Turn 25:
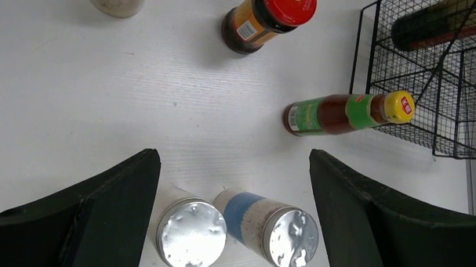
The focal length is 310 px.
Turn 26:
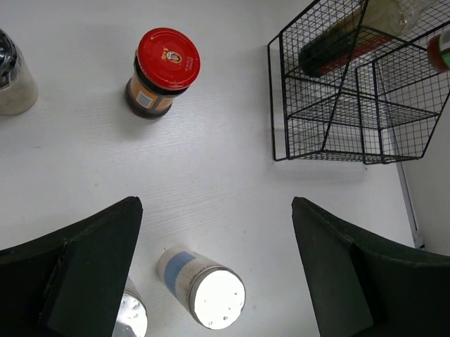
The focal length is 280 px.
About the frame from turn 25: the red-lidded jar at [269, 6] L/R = right
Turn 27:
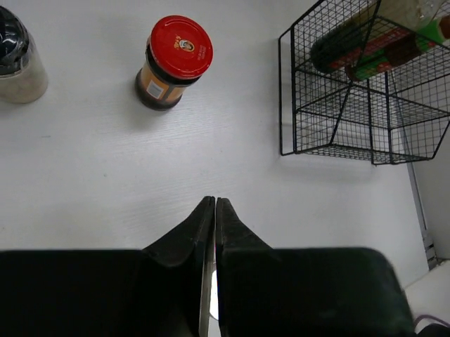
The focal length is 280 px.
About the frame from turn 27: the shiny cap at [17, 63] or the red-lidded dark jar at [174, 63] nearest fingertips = the red-lidded dark jar
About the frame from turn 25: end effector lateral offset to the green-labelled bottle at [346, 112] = 121 mm right
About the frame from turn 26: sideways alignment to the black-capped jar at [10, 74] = 194 mm left
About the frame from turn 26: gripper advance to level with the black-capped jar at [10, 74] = 149 mm
